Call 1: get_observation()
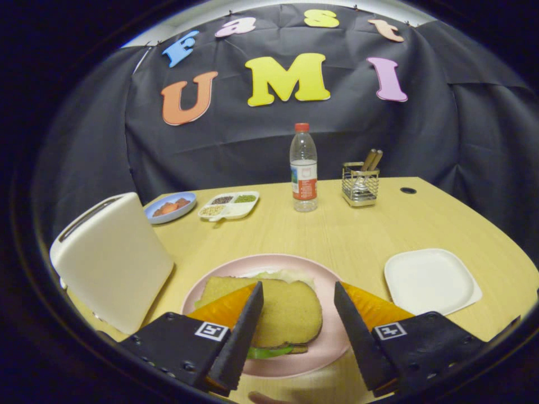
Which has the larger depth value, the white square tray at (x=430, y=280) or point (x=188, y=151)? point (x=188, y=151)
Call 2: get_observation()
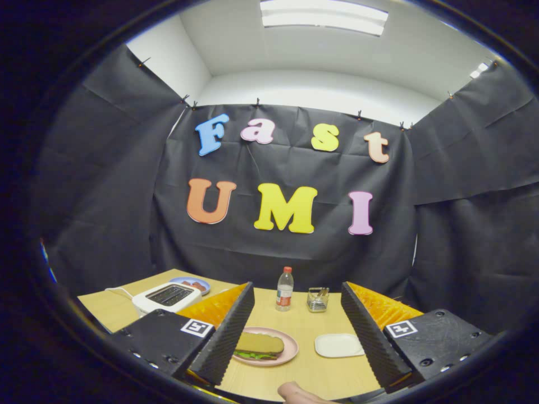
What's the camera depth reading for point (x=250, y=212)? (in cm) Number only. 110.0
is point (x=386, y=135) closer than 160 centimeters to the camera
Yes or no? Yes.
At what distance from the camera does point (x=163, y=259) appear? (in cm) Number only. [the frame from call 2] 101.4
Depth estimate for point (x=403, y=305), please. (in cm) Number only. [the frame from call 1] 13.6
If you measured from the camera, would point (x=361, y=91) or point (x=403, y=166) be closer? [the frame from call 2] point (x=403, y=166)
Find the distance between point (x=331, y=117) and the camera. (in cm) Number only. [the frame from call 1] 66.3
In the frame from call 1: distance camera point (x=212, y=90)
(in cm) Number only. 67.0
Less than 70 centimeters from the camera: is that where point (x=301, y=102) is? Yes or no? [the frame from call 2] No.
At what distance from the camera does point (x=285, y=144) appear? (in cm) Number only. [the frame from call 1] 74.3
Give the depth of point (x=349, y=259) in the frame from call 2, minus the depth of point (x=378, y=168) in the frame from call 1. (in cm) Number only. 26.0
